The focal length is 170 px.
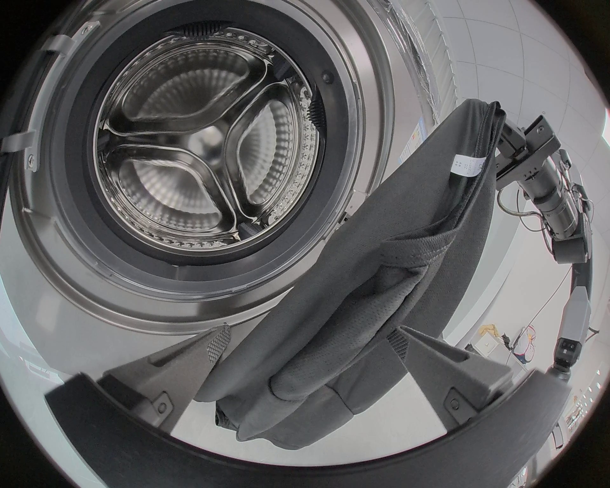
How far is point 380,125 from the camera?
19.2 cm

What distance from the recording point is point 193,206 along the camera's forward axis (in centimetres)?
36.3

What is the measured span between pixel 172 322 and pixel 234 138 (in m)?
0.392

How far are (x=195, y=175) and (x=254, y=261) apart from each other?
29.6cm

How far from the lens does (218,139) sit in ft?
1.051

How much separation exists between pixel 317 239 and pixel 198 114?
0.373m

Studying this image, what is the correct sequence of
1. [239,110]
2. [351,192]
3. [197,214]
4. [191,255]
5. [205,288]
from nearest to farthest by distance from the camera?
[205,288] < [191,255] < [351,192] < [239,110] < [197,214]

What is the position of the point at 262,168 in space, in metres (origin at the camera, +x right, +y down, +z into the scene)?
(-0.117, -0.209, 0.430)

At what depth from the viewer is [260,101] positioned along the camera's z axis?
12.79 inches

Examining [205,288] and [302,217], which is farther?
[302,217]

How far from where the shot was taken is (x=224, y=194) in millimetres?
403

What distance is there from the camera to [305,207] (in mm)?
250

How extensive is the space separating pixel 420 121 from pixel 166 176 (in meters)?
0.549

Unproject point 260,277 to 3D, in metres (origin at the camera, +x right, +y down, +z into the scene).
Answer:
(-0.059, 0.047, 0.215)

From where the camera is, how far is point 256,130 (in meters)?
0.361

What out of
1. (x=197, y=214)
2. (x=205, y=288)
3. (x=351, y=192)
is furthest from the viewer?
(x=197, y=214)

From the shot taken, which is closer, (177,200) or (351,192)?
(351,192)

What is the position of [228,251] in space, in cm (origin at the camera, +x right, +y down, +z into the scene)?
(-11.5, 1.3, 23.8)

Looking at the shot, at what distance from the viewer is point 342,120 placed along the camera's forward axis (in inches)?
6.71

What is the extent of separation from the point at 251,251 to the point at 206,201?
24.7 cm

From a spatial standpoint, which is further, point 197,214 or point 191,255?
point 197,214

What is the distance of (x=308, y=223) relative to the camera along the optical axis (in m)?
0.237
